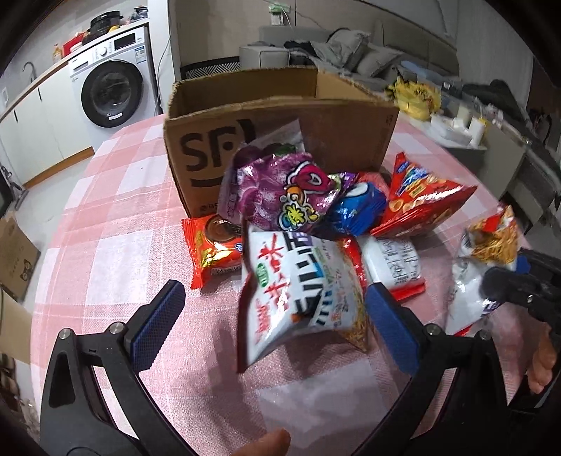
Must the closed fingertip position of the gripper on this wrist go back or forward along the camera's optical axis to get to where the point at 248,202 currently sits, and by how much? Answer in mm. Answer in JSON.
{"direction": "forward", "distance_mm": 54}

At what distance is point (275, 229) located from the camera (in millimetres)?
186

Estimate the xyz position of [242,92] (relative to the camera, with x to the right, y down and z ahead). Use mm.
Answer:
(-54, -214, 310)

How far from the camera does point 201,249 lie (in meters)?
0.200

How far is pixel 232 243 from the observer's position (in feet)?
0.653

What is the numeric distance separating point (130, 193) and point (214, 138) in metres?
0.219

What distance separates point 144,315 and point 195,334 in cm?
11.1

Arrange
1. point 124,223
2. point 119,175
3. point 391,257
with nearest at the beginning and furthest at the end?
point 391,257, point 124,223, point 119,175

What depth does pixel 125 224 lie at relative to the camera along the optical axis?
0.252 m

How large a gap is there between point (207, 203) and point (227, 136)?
0.081 m

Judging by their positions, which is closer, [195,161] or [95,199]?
[195,161]

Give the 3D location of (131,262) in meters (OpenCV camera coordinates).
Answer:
(-0.172, 0.050, 0.213)

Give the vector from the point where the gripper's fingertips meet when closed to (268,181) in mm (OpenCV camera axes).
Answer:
(-6, -68, 50)

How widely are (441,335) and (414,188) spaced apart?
0.168 meters

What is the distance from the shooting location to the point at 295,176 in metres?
0.186

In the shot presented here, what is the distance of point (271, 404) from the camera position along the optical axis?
12.7 cm

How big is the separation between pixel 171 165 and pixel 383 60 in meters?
2.646

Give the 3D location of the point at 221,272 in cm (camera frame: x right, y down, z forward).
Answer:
(-5.3, 5.1, 20.2)

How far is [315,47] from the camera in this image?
5.583 ft

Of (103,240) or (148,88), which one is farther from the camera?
(148,88)

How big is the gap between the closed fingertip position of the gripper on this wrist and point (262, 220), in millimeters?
66

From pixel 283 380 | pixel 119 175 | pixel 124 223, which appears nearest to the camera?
pixel 283 380

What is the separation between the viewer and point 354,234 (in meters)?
0.197

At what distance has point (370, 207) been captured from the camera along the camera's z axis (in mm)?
206

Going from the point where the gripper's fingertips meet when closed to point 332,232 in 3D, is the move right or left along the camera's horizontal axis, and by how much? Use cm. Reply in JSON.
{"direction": "right", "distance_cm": 5.7}

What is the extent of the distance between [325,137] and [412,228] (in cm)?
13.3

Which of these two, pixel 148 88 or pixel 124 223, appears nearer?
pixel 124 223
